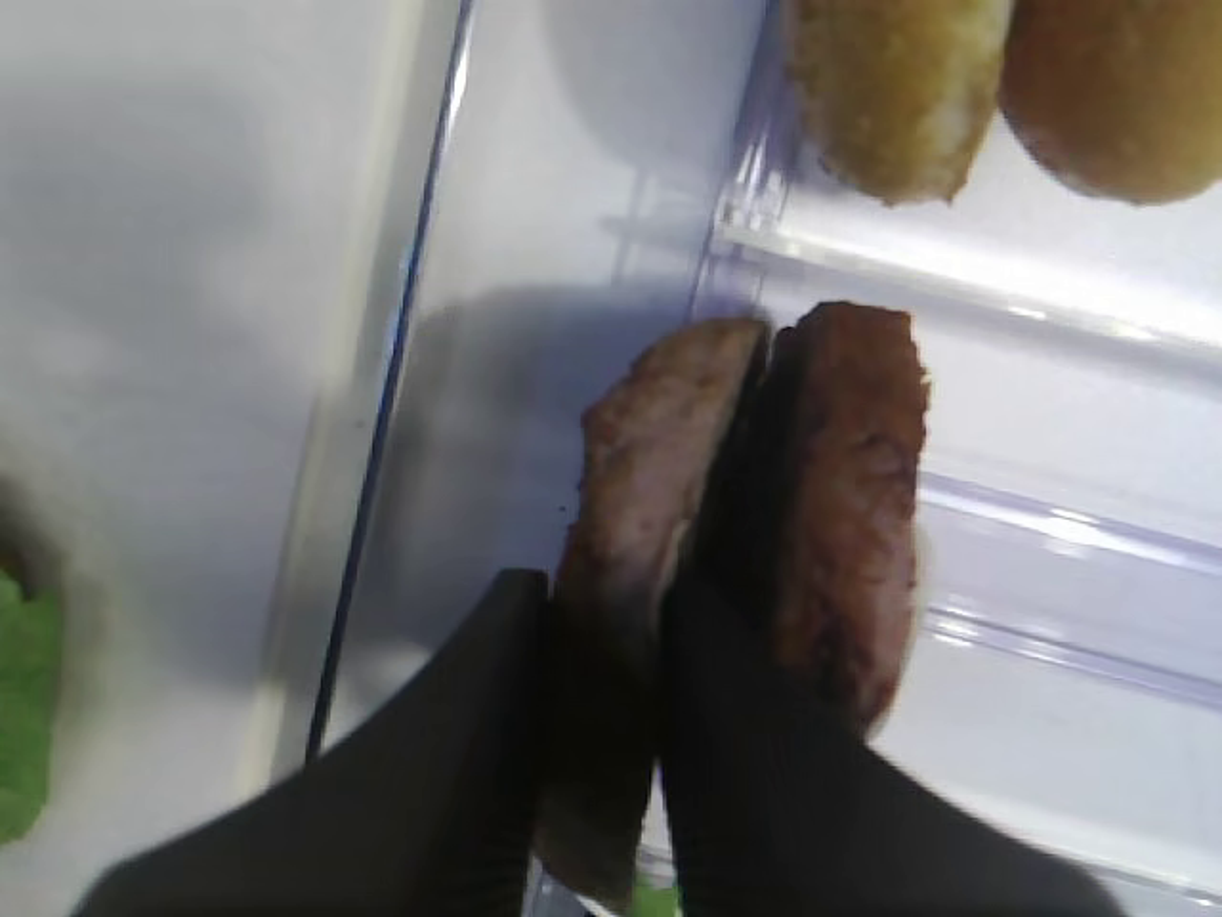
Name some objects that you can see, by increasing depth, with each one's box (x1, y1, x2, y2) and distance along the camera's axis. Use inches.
yellow brown potato: [785, 0, 1012, 204], 4.3 in
yellow brown potato: [1002, 0, 1222, 204], 4.5 in
green lettuce leaf: [0, 573, 63, 844], 7.5 in
clear plastic tray: [693, 17, 1222, 913], 8.1 in

